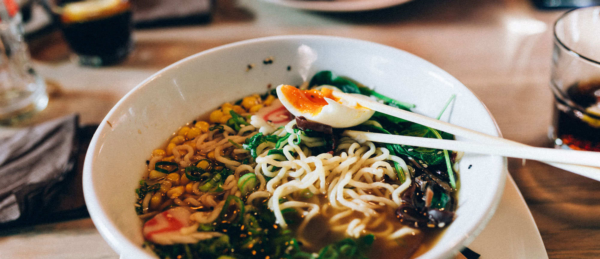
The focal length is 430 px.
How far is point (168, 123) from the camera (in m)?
0.251
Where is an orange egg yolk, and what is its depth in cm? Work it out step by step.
Position in the image: (307, 98)
Opposite edges: (283, 94), (336, 100)
Apparent size = √((336 - 283)² + (100 - 94)²) = 53 px
Actual size ≈ 3.0 cm
Distance from the camera = focal length · actual size / apparent size = 430 · 3.0 / 53 = 24.3 cm
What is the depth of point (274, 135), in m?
0.248
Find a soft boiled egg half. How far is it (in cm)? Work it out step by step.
Position in the image: (322, 106)
Opposite edges: (277, 95), (370, 117)
Apparent size = √((370 - 277)² + (117 - 95)²) = 96 px
Actual size ≈ 5.2 cm
Distance from the camera = focal length · actual size / apparent size = 430 · 5.2 / 96 = 23.3 cm
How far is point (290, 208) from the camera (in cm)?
22.2
